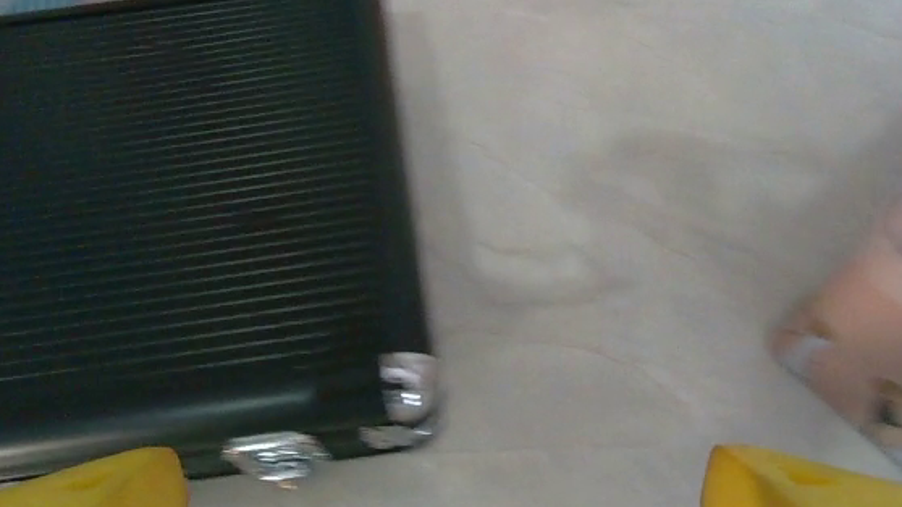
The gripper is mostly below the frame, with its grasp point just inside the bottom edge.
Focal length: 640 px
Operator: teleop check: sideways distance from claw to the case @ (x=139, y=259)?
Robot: 10cm to the left, roughly.
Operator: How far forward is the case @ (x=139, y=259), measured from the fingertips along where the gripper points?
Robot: 12cm from the fingertips.
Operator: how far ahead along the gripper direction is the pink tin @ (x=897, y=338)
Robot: Still 9cm.
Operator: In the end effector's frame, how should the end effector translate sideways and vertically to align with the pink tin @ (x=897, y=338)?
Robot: The gripper should go 14cm to the right and 4cm down.
